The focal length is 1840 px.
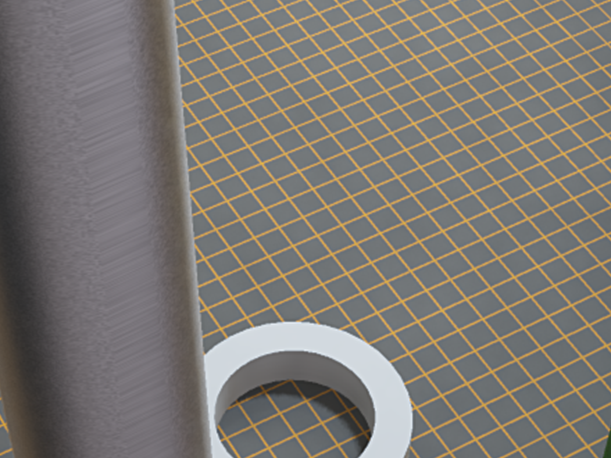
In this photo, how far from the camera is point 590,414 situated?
2.952 feet

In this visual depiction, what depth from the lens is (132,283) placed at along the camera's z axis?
37.6 centimetres

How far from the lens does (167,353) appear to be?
1.309 ft

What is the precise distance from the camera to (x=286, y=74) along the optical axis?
1.051 m

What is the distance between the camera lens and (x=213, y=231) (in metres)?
0.971
